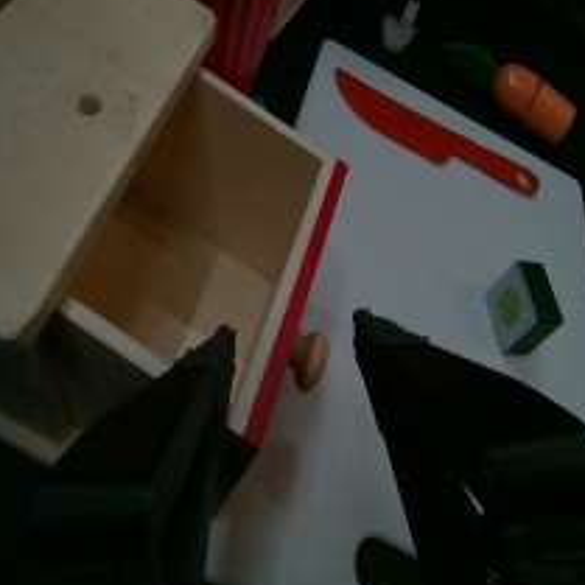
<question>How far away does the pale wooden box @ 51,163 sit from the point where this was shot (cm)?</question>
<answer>13.3 cm</answer>
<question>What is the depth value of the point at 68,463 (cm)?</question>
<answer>7.6 cm</answer>
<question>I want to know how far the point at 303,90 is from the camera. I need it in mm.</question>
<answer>341 mm</answer>
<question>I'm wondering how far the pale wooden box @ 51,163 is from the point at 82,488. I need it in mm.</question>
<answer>92 mm</answer>
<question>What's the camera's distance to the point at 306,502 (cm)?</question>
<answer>21.3 cm</answer>
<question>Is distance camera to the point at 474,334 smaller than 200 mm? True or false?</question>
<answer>False</answer>
